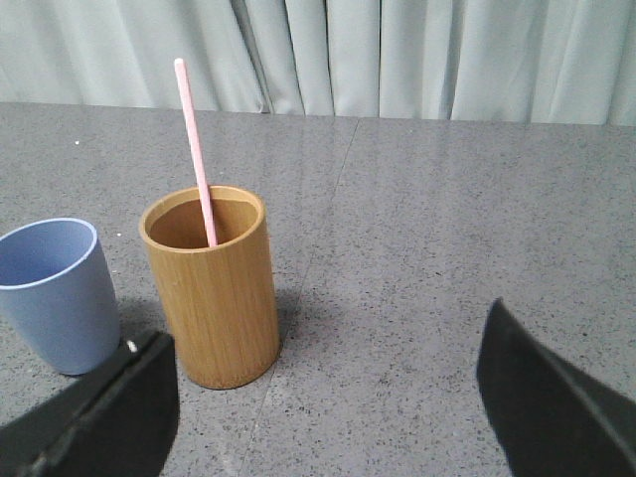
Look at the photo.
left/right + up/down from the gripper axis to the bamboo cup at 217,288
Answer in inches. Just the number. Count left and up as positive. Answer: 2.6, -3.0
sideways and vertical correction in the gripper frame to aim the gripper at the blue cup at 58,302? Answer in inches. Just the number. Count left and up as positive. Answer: 6.9, -3.6
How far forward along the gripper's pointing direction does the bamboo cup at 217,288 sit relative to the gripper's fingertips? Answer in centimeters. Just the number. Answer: 18.0
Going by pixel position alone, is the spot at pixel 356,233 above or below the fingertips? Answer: above
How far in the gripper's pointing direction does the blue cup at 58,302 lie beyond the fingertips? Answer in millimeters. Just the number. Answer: 192
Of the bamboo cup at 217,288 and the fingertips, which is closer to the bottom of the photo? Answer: the fingertips
